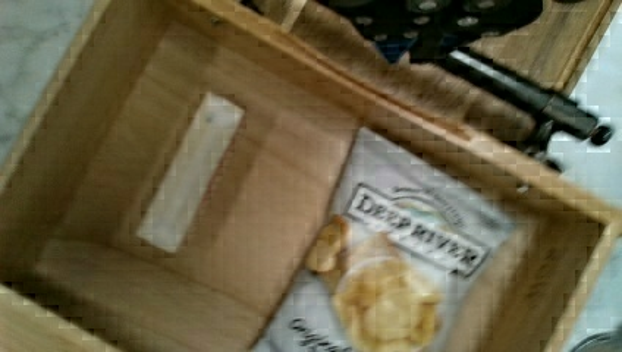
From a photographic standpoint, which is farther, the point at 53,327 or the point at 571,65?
the point at 571,65

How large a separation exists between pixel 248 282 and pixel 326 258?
73 mm

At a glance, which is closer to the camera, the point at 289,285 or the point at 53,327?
the point at 53,327

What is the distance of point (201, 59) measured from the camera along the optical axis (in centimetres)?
36.3

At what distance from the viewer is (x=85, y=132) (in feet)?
1.08

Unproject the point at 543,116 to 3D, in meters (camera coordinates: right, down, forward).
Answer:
(0.149, -0.036, 0.299)

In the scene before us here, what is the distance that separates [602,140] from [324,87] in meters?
0.19

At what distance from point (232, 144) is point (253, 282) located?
0.11 meters

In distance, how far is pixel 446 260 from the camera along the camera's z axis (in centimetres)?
31.8

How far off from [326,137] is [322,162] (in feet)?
0.07

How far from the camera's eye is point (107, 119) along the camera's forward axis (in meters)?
0.35

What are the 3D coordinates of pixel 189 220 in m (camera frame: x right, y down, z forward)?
(-0.092, 0.035, 0.326)

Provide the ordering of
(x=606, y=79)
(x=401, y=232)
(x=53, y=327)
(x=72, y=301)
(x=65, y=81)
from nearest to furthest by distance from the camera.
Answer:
1. (x=53, y=327)
2. (x=65, y=81)
3. (x=401, y=232)
4. (x=72, y=301)
5. (x=606, y=79)

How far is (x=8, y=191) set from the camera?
281 millimetres

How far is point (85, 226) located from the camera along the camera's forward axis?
35.8 cm

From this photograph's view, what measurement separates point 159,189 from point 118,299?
0.10 metres

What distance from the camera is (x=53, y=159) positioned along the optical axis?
310 mm

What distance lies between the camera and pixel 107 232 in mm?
358

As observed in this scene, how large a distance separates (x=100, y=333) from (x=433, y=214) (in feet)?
0.86

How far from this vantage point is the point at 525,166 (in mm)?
272

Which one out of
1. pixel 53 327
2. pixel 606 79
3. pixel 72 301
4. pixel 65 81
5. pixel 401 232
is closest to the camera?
pixel 53 327

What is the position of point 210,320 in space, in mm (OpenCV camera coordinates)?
(-84, 116, 353)
